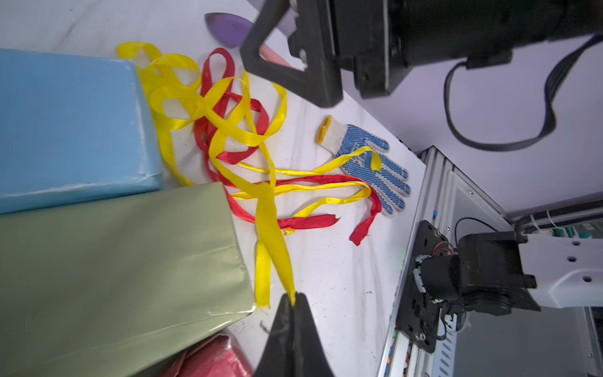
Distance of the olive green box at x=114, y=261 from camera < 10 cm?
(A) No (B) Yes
A
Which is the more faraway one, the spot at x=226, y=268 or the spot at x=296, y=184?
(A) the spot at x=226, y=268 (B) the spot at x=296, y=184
B
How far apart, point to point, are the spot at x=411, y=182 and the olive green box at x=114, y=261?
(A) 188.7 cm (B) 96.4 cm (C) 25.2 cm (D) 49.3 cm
D
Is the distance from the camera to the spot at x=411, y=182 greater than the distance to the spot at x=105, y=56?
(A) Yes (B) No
A
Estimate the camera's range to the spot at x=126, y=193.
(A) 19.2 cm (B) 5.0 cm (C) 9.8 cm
A
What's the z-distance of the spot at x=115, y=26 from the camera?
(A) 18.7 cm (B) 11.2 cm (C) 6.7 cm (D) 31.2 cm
D
